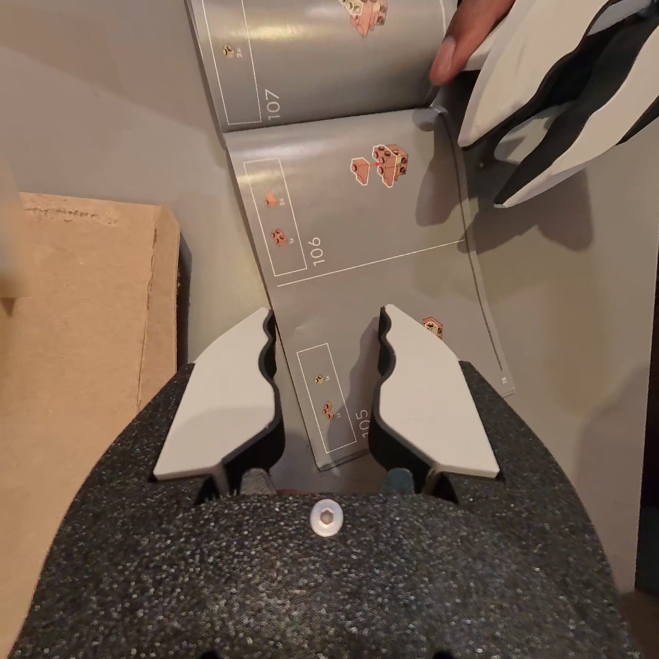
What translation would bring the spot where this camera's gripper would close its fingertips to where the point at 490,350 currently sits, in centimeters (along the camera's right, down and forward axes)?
(10.0, 2.2, 2.6)

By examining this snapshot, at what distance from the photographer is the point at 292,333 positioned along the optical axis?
146mm

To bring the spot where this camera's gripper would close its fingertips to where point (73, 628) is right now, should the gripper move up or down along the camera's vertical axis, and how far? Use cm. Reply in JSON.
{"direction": "down", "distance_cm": 5.1}

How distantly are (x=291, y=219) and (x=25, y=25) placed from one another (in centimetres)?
16.7

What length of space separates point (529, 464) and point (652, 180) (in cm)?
29.3

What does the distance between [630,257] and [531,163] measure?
0.480 ft

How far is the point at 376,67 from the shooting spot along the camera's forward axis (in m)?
0.143

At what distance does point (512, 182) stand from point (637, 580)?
25.4 cm

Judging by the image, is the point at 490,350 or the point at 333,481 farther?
the point at 490,350

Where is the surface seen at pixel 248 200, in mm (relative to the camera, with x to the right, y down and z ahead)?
(-41, -65, 139)

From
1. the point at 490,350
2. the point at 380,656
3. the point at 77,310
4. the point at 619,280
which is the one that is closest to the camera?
the point at 380,656

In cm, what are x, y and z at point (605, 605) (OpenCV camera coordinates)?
(4.3, 4.3, 4.3)

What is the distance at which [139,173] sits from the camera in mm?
144

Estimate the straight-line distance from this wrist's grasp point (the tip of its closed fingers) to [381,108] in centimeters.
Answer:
12.3

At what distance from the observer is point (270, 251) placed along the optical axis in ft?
0.468

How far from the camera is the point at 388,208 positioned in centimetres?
15.4

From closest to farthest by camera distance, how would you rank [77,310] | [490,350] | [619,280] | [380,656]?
[380,656], [77,310], [490,350], [619,280]

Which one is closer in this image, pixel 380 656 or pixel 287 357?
pixel 380 656

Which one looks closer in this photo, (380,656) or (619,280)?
(380,656)

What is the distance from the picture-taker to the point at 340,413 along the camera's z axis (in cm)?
14.8

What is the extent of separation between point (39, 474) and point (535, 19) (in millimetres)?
261

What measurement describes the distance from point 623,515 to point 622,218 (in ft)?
0.666

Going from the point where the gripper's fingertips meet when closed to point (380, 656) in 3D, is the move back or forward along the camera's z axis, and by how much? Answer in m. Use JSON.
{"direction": "back", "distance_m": 0.108}

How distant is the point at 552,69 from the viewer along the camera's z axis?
10.2 centimetres

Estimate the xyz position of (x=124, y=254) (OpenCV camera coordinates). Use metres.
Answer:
(-0.101, -0.037, 0.136)

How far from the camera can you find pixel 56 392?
124mm

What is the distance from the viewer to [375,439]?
7.5cm
